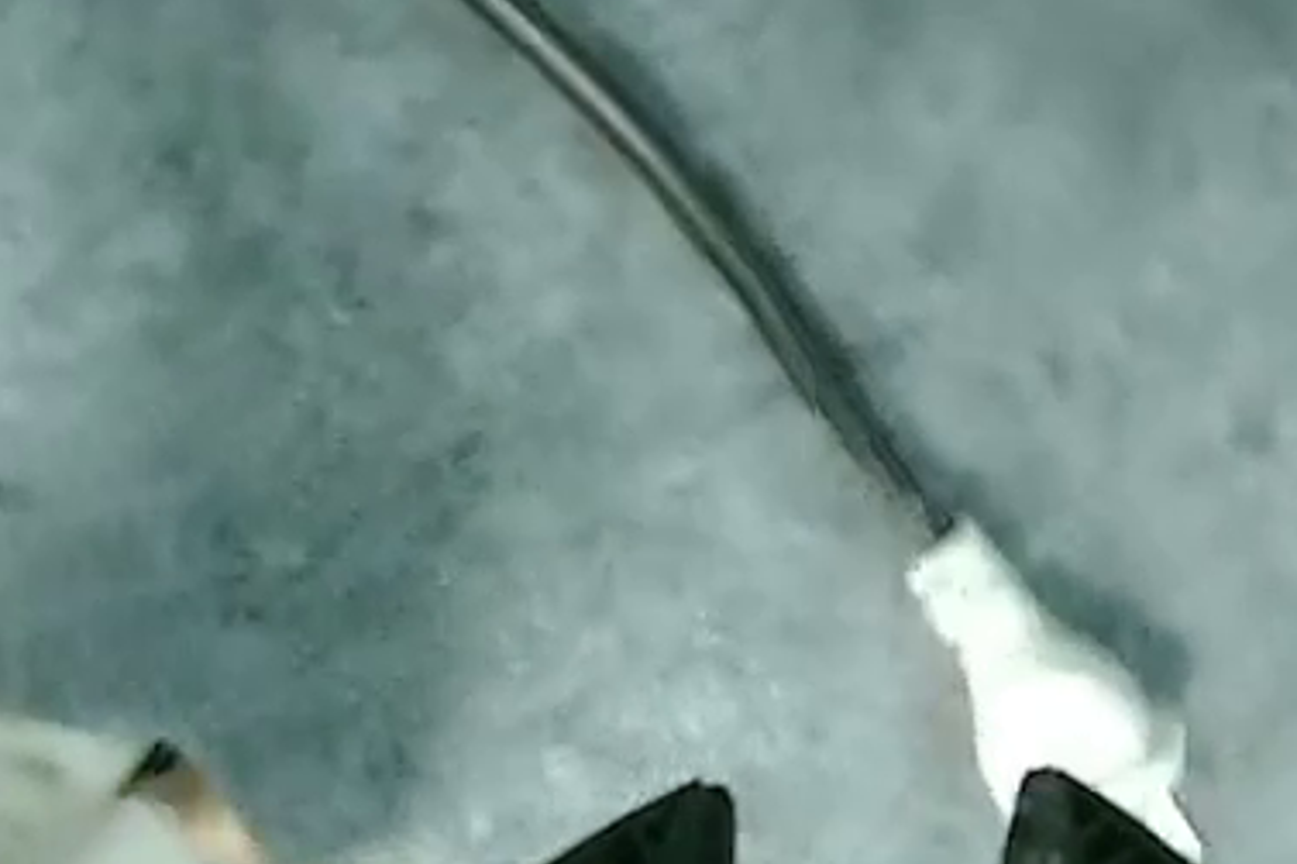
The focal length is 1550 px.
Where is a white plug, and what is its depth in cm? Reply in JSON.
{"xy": [1051, 686], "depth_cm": 18.9}
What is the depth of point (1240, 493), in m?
0.18
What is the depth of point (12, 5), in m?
0.16
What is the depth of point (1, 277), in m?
0.18
